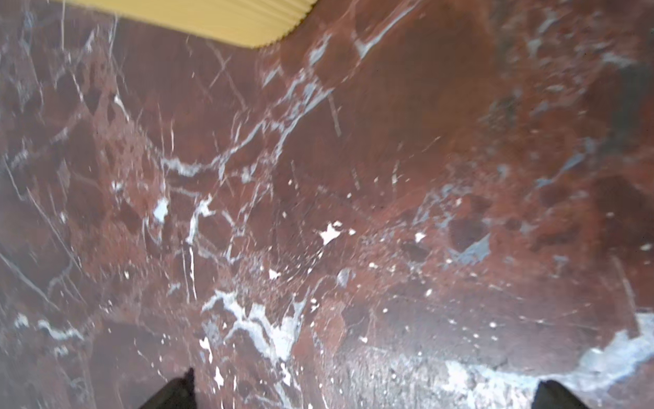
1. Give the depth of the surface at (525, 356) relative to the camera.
~0.141 metres
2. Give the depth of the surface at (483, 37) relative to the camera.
~0.140 metres
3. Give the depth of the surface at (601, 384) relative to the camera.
~0.126 metres
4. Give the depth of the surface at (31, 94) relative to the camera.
~0.409 metres
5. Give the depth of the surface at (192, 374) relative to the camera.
~0.279 metres
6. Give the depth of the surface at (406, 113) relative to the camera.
~0.162 metres
